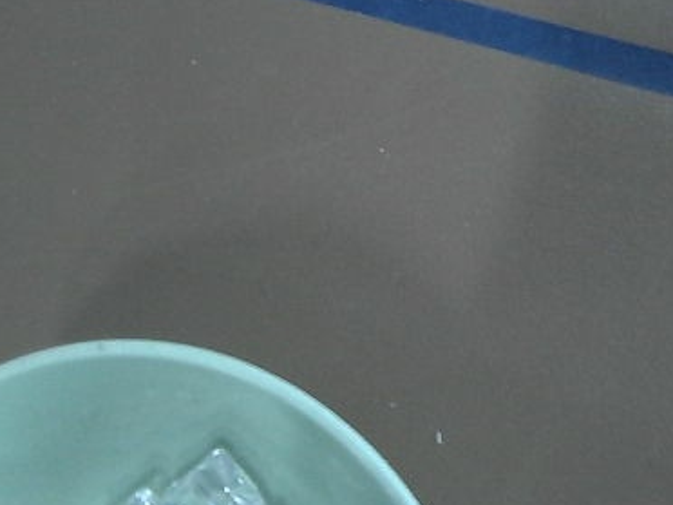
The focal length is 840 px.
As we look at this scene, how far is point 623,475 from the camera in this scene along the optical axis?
190 millimetres

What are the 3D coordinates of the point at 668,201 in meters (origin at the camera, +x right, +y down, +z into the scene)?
(0.079, -0.012, 0.193)

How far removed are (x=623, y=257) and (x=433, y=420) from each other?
61 mm

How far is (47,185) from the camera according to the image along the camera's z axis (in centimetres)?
23.9

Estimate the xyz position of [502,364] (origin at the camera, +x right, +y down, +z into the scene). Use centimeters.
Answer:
(4.0, 2.7, 20.0)

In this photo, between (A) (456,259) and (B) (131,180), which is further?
(B) (131,180)

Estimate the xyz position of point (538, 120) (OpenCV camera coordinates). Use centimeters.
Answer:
(5.0, -3.3, 20.3)

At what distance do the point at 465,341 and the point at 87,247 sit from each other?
10.6 cm

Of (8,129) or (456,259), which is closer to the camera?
(456,259)

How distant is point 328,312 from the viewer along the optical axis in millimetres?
214

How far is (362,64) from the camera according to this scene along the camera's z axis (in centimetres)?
21.7

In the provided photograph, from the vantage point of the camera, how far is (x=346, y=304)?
0.21 meters

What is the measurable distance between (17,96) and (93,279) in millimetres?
58

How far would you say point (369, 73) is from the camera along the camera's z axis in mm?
216

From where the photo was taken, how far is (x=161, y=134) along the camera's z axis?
23.1 cm

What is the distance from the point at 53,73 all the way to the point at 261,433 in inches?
4.73

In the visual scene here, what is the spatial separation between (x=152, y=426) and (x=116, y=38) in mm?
110

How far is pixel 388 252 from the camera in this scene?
0.691 feet

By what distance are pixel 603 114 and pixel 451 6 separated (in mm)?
48

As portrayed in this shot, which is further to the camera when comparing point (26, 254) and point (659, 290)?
point (26, 254)

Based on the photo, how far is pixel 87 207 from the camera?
23.5cm
